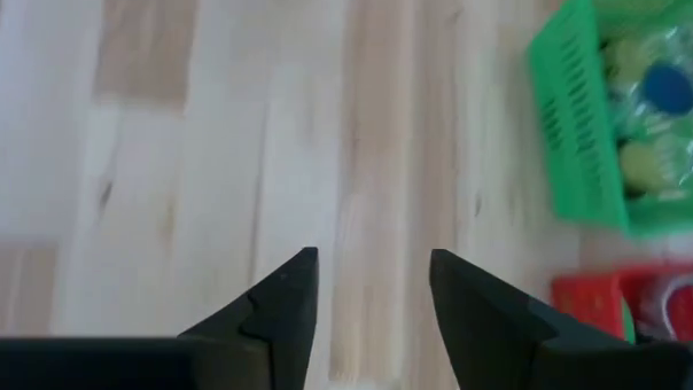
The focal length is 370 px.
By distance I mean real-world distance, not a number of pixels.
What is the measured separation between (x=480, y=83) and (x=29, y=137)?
26.2 cm

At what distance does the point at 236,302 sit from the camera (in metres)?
0.072

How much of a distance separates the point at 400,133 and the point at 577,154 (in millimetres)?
107

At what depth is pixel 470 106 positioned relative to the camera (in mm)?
251

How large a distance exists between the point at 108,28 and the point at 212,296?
154 mm

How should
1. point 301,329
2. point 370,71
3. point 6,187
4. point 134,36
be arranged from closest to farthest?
1. point 301,329
2. point 6,187
3. point 134,36
4. point 370,71

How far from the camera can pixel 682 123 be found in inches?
9.29

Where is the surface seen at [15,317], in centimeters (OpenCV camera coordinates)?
(-15.6, 5.8, 17.1)

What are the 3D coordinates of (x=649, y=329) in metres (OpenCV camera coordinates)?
(0.190, 0.085, 0.235)

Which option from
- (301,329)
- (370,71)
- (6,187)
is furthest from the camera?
(370,71)

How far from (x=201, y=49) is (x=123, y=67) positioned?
0.042m

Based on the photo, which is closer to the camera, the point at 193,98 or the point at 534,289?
the point at 193,98

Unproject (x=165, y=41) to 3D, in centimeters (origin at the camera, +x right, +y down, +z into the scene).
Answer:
(-10.0, -8.4, 20.4)

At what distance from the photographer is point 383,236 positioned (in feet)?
0.733

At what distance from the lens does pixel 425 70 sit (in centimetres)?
24.4

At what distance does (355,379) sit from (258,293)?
0.159 m

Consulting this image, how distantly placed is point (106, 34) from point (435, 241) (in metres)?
0.219

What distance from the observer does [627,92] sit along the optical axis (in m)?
0.219

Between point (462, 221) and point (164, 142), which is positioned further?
point (462, 221)

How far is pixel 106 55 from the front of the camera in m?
0.195

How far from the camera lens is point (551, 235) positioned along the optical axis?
0.837 feet

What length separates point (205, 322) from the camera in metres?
0.063
